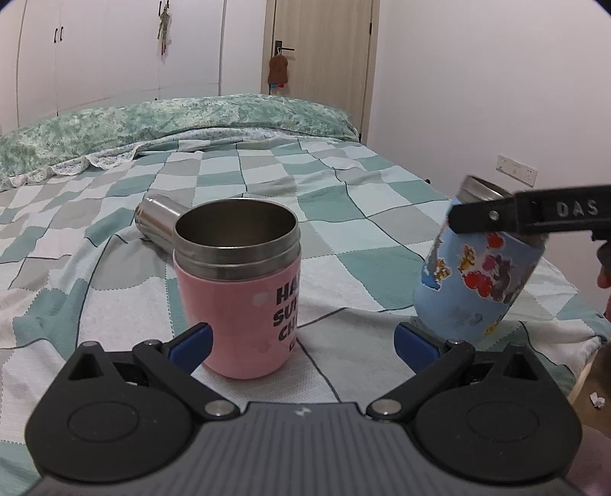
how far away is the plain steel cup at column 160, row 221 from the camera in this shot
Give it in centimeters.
approximately 31 cm
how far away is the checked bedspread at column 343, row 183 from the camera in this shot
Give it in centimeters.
approximately 54 cm
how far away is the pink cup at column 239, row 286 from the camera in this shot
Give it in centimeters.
approximately 14 cm
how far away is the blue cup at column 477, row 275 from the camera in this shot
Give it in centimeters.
approximately 15 cm
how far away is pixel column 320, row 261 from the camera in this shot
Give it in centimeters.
approximately 32 cm
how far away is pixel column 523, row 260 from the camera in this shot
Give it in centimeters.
approximately 13 cm
